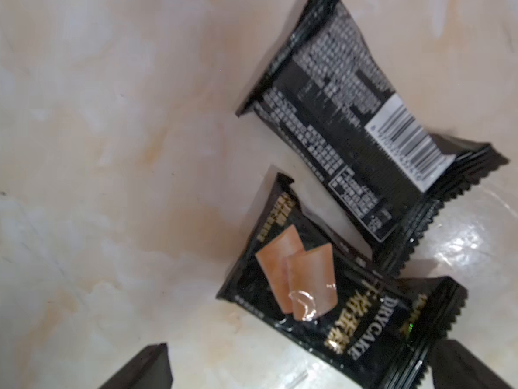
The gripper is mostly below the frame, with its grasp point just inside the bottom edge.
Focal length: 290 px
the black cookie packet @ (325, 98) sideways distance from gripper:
Right by 0.3 inches
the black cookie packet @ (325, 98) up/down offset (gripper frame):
Up by 2.8 inches
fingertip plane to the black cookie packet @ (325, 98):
1.6 inches
